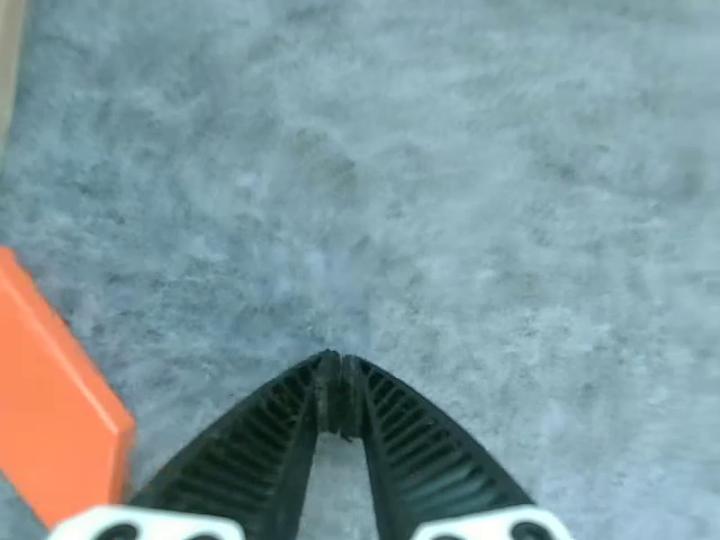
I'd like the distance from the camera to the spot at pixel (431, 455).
9 centimetres
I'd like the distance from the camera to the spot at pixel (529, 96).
13 centimetres
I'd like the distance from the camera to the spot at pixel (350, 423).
11 centimetres
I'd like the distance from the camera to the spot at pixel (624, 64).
13 centimetres
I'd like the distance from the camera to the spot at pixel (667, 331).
13 centimetres
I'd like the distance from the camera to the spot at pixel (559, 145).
13 centimetres
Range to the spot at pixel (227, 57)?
12 centimetres
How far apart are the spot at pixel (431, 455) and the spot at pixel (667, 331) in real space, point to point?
8 centimetres
